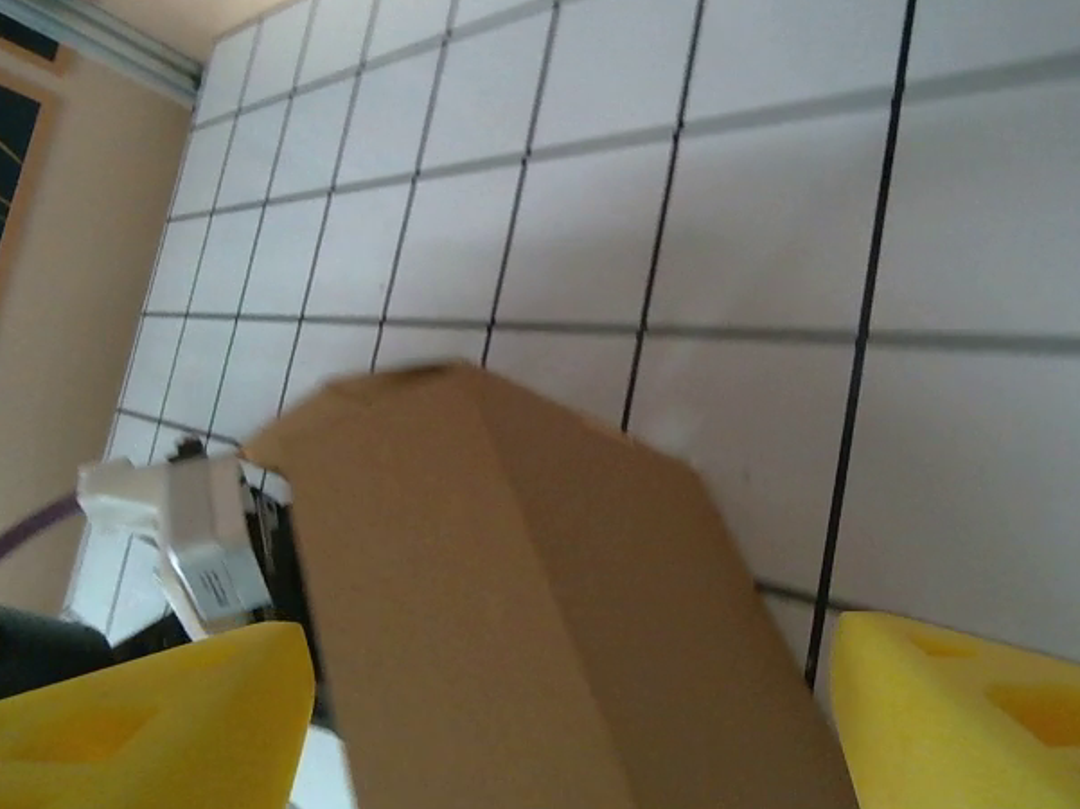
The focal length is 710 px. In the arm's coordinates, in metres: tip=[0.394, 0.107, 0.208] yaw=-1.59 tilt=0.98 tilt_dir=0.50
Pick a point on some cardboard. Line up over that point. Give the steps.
Cardboard: pixel (548, 639)
Spot straight below the gripper: (908, 642)
Error right in the picture: about -0.035 m
Error up in the picture: about 0.002 m
Picture right, in the arm's axes = (cos(yaw), sin(yaw)) = (cos(-1.59), sin(-1.59)) = (-0.019, -1.000)
Picture up, in the arm's axes = (-sin(yaw), cos(yaw)) = (1.000, -0.019)
Move = error right * picture right + error up * picture up = -0.035 * (-0.019, -1.000) + 0.002 * (1.000, -0.019) = (0.003, 0.035) m
Target = tip + move = (0.394, 0.107) + (0.003, 0.035) = (0.397, 0.142) m
Length of the move = sqrt(0.003^2 + 0.035^2) = 0.035 m
Already lined up (within 0.02 m)? 0.035 >= 0.02, so no
